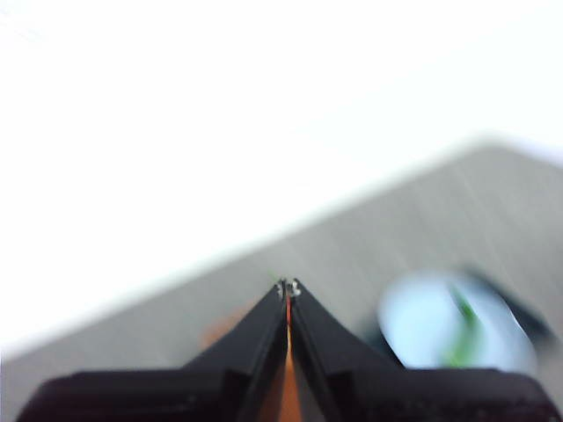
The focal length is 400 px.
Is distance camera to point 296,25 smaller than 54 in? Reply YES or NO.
YES.

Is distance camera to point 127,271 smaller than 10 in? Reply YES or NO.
NO.

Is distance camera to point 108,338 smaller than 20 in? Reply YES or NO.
NO.

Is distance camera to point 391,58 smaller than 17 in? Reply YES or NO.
NO.

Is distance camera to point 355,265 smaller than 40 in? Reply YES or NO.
YES.

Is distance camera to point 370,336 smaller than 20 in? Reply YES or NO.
NO.

